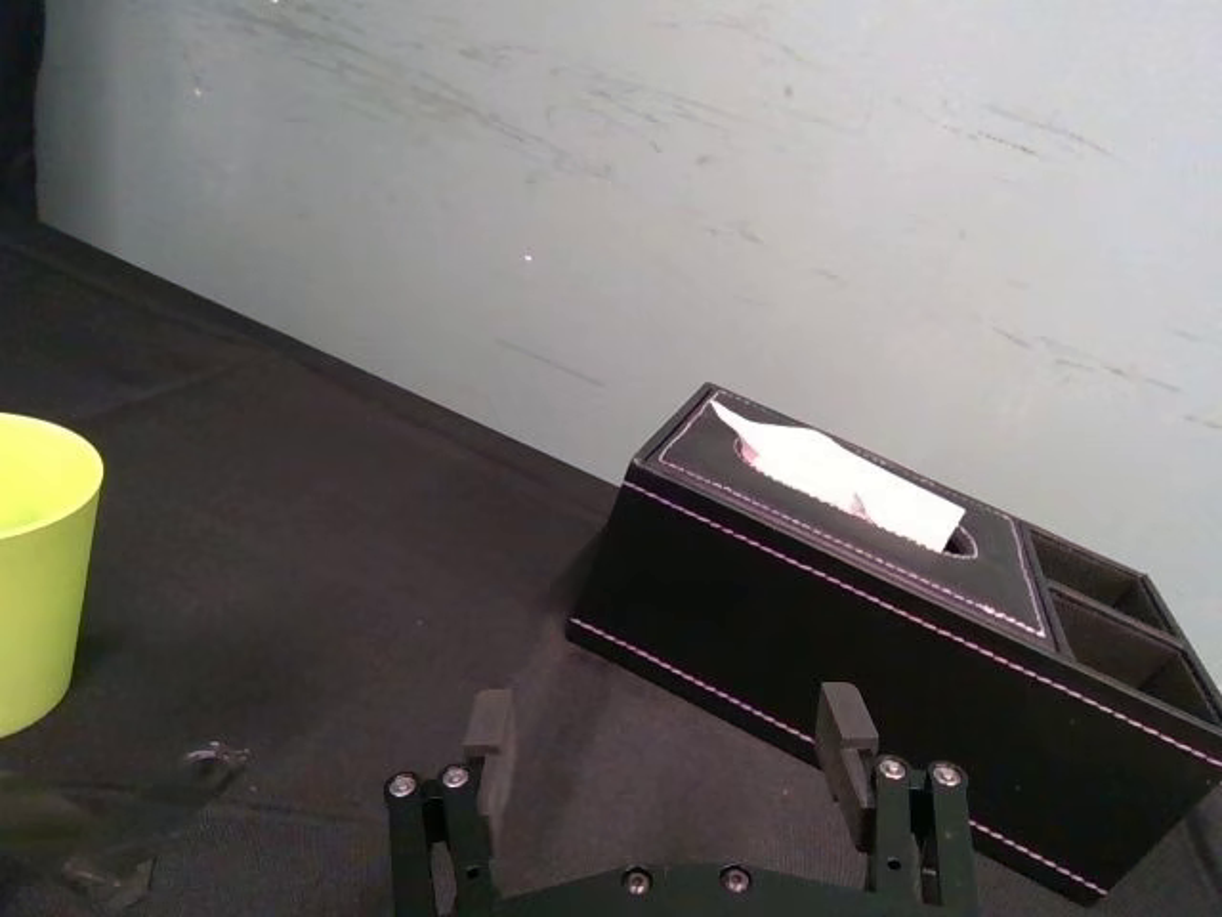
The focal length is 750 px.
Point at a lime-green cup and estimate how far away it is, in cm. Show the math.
Location: (48, 467)
Edge pixels: (51, 425), (51, 709)
Span in the image = 709 − 425 = 284 px
True span ≈ 8.8 cm
Depth = focal length × true span ÷ span in the image = 750 × 8.8 ÷ 284 = 23.2 cm
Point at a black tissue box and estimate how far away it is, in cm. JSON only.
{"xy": [1012, 654], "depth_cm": 27.0}
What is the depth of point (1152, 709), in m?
0.26
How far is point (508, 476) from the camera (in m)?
0.44
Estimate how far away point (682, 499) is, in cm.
29.4
